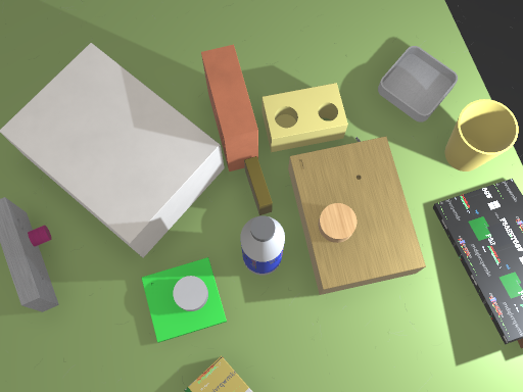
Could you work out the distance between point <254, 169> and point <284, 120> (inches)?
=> About 4.1 inches
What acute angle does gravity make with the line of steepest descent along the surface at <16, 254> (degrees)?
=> About 90°
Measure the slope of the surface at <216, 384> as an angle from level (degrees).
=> About 0°
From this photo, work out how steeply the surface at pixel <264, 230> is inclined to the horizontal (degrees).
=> About 0°
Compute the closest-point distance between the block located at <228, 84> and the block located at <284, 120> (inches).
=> About 0.9 inches
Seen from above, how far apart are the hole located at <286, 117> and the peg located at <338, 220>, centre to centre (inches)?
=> About 7.2 inches
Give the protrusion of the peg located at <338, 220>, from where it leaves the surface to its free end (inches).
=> About 0.9 inches
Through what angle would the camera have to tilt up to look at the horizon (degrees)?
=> About 73°
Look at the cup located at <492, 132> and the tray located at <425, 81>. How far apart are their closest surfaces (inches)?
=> About 1.8 inches
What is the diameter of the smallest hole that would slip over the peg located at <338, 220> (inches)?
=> About 2.0 inches
